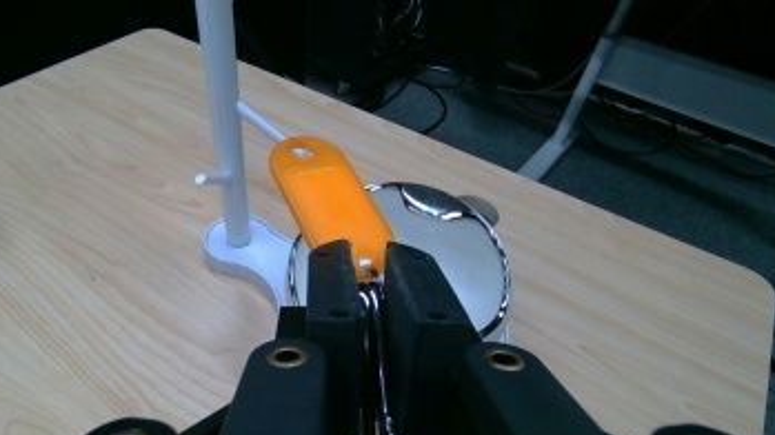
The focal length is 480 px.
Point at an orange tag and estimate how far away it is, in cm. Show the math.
Position in the image: (329, 200)
Opposite edges: (297, 227), (364, 187)
Size in pixels = √((364 − 297)² + (227 − 187)²) = 78 px
True size ≈ 2.9 cm
Distance = focal length × true size / size in pixels = 480 × 2.9 / 78 = 17.8 cm
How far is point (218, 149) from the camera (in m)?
0.332
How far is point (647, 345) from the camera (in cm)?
36.4
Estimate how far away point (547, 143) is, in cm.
159.2
